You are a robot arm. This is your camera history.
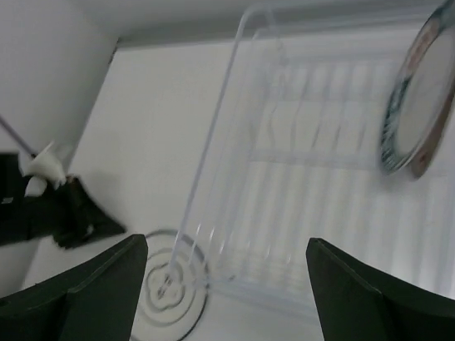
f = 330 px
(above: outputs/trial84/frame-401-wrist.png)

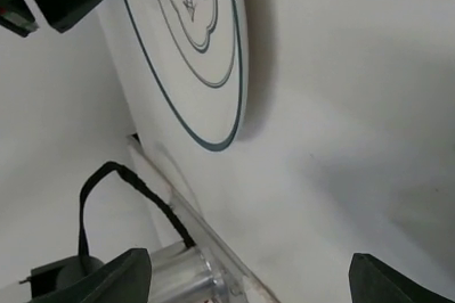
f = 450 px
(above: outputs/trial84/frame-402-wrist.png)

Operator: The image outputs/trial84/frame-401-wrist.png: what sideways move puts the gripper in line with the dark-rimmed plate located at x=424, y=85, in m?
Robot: right 0.212 m
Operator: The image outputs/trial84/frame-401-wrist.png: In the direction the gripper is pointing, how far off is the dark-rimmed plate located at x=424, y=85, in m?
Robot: 0.234 m
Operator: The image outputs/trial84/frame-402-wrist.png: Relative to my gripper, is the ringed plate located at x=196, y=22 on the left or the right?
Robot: left
